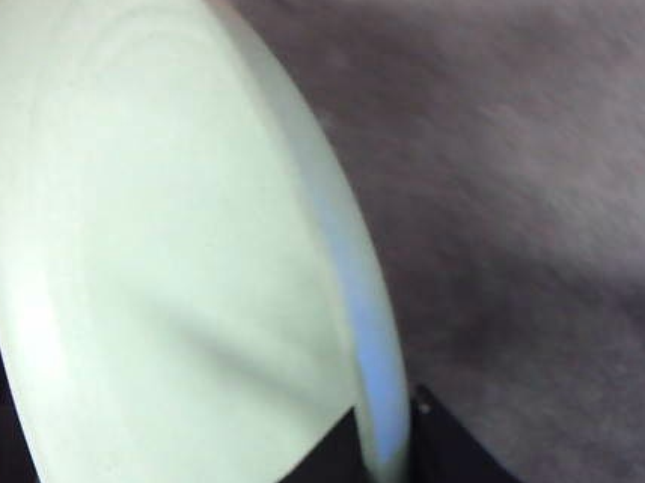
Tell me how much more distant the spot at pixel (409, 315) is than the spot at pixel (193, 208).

64 mm

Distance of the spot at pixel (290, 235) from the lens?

150 mm

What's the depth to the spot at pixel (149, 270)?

202 mm

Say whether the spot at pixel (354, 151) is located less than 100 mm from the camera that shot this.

No

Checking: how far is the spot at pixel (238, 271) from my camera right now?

169 mm

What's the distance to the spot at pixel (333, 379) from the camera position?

150 mm

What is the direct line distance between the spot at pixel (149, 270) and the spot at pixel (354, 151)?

94 mm

